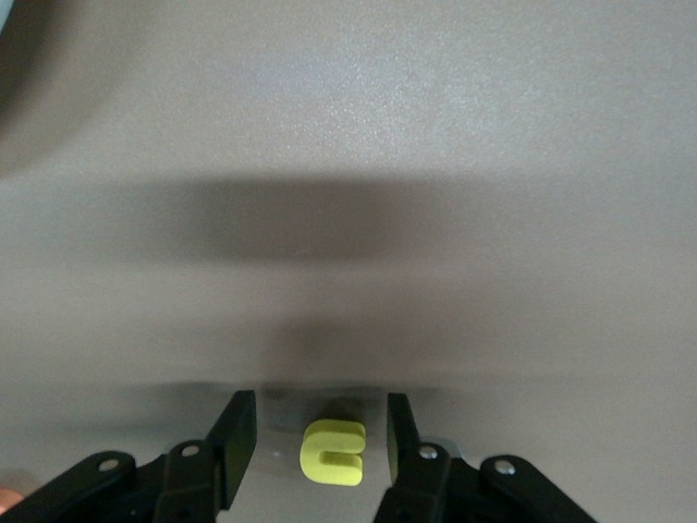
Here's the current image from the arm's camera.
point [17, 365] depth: 164mm
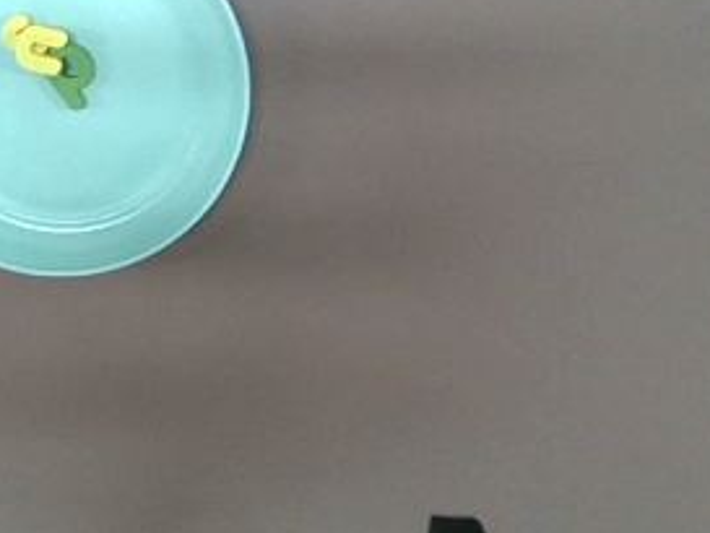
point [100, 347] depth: 553mm
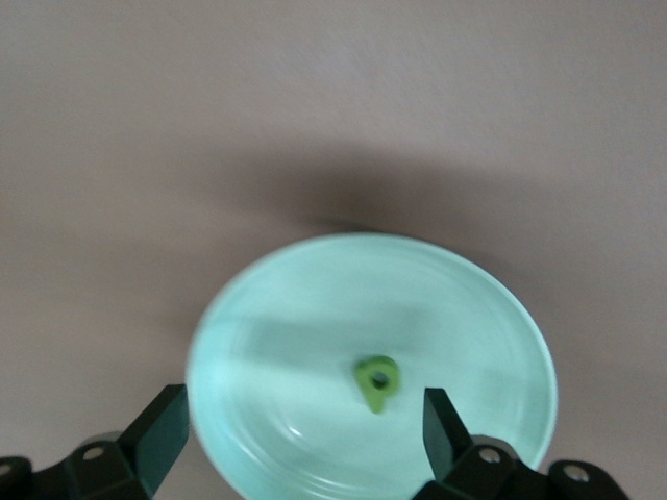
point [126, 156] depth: 220mm
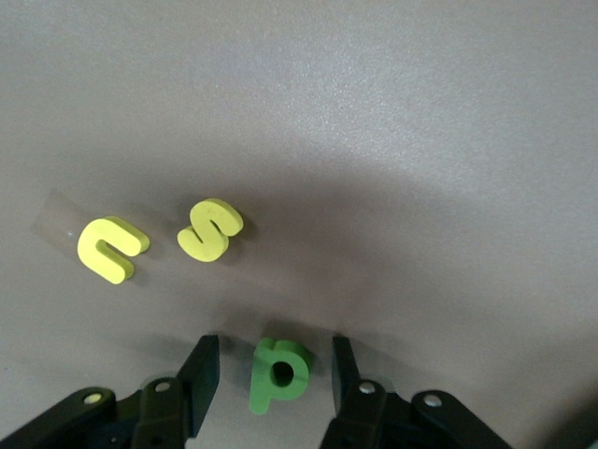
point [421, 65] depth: 133mm
